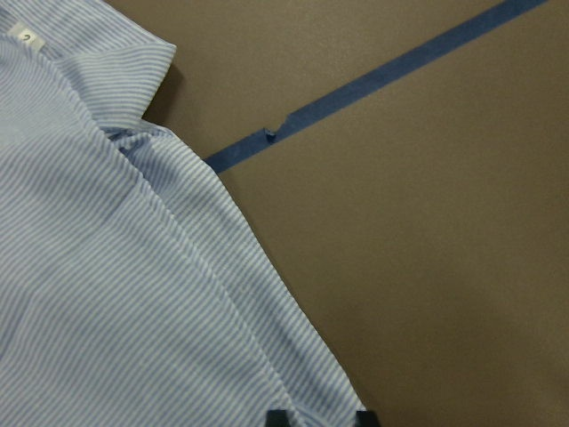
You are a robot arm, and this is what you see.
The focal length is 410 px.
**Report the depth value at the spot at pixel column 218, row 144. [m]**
approximately 0.193 meters

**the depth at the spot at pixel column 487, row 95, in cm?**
approximately 17.9 centimeters

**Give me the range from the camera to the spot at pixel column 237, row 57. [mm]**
approximately 202 millimeters

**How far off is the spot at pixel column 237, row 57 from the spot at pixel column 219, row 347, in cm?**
approximately 13.5 centimeters

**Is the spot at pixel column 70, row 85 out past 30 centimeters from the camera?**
no

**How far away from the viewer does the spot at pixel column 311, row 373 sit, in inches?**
approximately 6.3 inches

